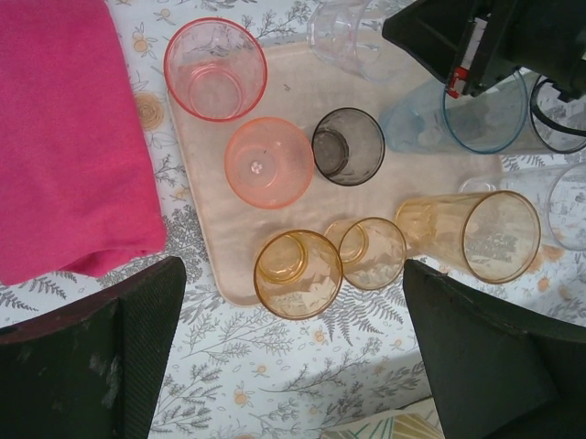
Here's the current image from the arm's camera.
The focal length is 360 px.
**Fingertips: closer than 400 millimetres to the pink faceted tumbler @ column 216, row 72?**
yep

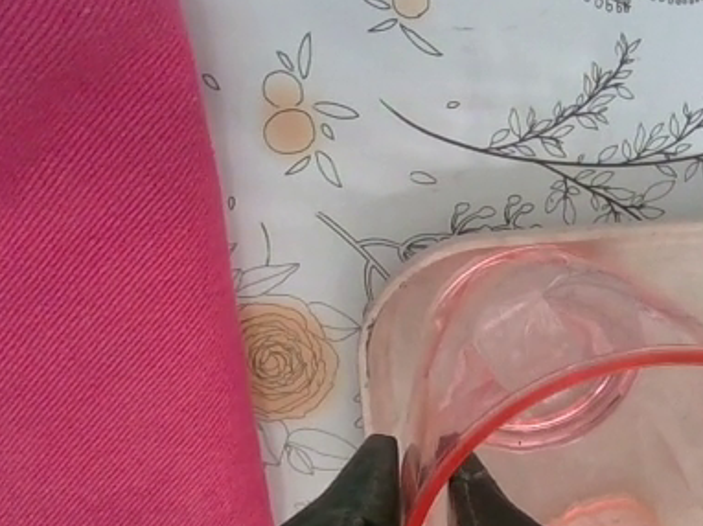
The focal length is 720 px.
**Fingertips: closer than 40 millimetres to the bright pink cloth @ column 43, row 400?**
nope

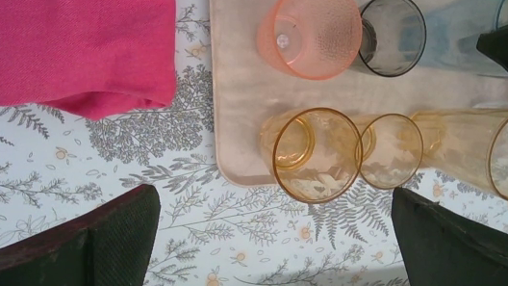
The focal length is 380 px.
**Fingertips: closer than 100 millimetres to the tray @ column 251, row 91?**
nope

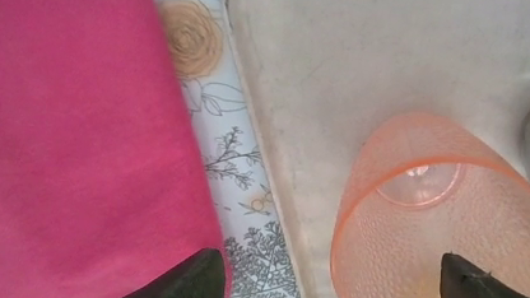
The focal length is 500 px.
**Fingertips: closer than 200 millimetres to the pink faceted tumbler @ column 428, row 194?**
yep

